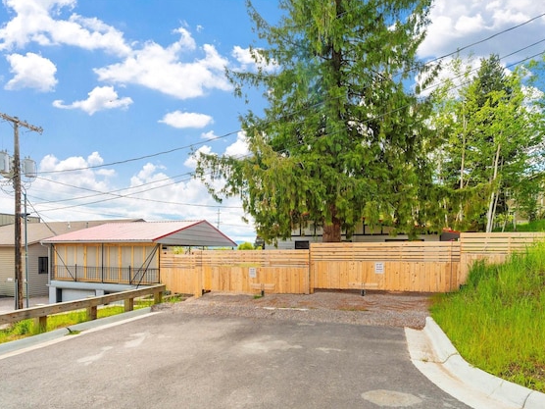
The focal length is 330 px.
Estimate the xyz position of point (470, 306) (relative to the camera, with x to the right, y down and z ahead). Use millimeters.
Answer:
(4042, 2076, 6667)

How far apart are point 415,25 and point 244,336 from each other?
38.2ft

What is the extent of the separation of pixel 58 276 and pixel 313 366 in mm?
22247

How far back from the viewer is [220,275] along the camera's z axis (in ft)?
40.7

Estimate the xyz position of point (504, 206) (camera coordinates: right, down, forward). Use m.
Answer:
(17.82, 0.15, 25.13)

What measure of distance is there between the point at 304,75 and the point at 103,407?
10.7 m

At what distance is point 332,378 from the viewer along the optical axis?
451cm

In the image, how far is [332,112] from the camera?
11.5 metres

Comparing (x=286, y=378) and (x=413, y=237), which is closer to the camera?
(x=286, y=378)

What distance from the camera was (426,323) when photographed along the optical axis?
723 centimetres

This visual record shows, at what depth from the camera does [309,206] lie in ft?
37.6

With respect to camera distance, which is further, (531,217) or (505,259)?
(531,217)

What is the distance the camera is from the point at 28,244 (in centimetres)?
2344

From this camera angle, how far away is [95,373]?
4.88m

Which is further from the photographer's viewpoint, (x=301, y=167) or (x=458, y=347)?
(x=301, y=167)

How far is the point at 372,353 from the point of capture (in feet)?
18.3

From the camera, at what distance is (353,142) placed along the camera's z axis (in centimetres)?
1175

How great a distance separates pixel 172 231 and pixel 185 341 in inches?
519

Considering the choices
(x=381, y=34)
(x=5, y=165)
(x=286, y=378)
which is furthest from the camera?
(x=5, y=165)

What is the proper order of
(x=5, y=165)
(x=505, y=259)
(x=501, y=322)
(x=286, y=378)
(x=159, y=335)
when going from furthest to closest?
(x=5, y=165) > (x=505, y=259) > (x=159, y=335) > (x=501, y=322) > (x=286, y=378)

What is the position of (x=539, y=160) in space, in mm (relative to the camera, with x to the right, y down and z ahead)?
(17315, -2857, 21168)

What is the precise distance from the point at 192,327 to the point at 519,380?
6.16 metres

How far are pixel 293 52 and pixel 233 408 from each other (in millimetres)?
11902
